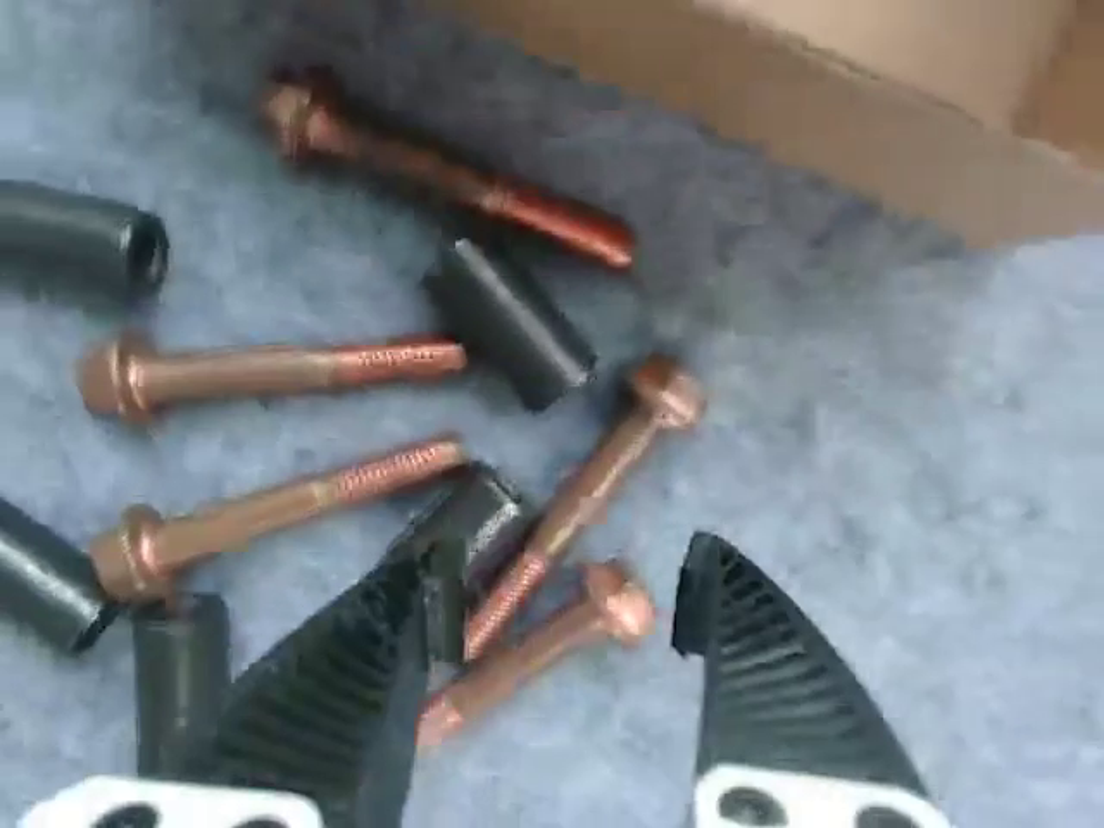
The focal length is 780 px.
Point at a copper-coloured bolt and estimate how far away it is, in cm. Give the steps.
Position in the image: (125, 378)
Edges: (78, 376), (437, 376)
Apparent size = 437 - 78 = 359 px
Actual size ≈ 6.7 cm
Distance from the camera = focal length × actual size / apparent size = 780 × 6.7 / 359 = 14.6 cm
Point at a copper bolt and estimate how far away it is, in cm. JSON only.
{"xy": [614, 611], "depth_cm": 15.1}
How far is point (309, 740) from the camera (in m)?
0.083
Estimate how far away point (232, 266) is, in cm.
15.8
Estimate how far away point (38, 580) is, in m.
0.153
